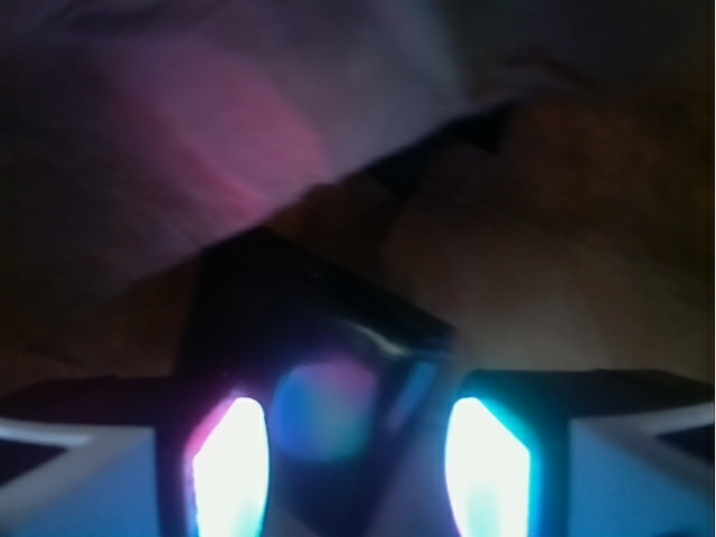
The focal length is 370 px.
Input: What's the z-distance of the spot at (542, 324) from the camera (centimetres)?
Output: 9.1 centimeters
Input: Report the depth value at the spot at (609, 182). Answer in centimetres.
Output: 9.7 centimeters
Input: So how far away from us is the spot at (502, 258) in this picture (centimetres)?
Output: 9.8 centimeters
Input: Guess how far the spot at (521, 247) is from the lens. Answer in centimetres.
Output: 9.8 centimeters
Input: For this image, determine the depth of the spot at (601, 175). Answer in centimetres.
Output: 9.8 centimeters
